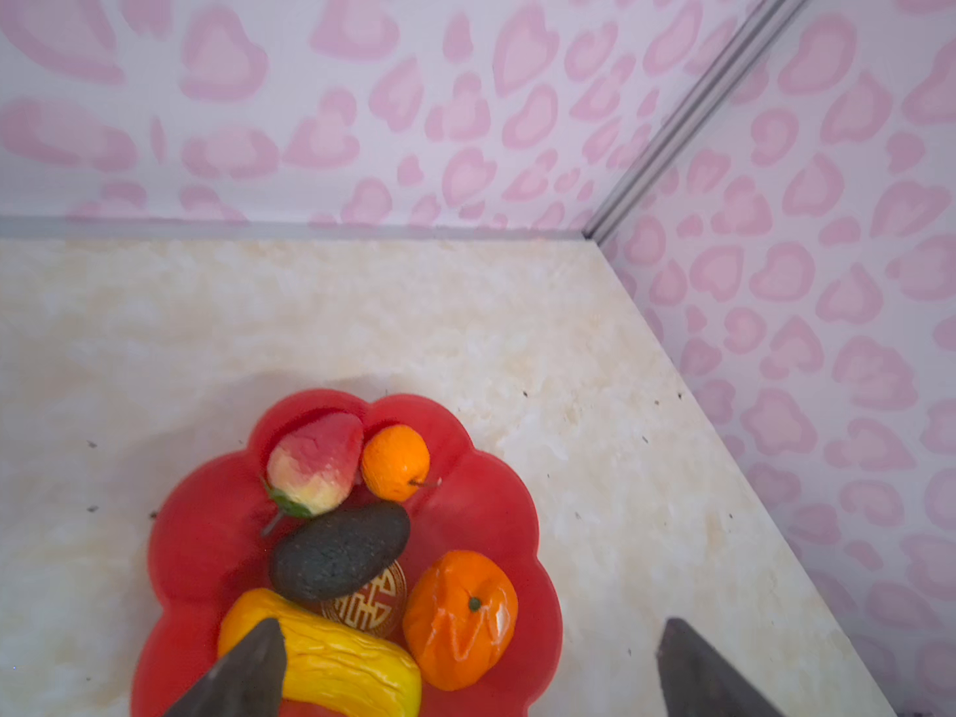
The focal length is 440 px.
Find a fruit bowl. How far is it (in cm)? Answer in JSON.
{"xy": [473, 511], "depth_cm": 34.7}
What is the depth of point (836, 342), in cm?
53.6
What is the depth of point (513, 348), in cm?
49.8
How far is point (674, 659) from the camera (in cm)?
8.7
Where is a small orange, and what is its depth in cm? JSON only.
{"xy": [395, 454], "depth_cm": 30.9}
